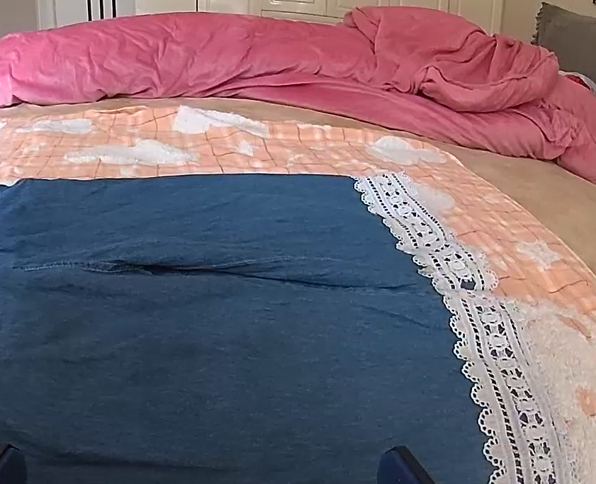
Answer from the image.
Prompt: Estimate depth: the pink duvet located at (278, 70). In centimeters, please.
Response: 89.4 cm

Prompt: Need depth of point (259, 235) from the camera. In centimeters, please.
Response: 34.6 cm

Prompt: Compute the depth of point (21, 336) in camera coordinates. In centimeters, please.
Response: 20.9 cm

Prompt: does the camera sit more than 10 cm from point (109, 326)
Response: Yes

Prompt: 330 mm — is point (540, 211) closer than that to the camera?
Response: No

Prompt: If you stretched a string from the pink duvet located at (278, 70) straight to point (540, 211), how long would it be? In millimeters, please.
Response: 589 mm

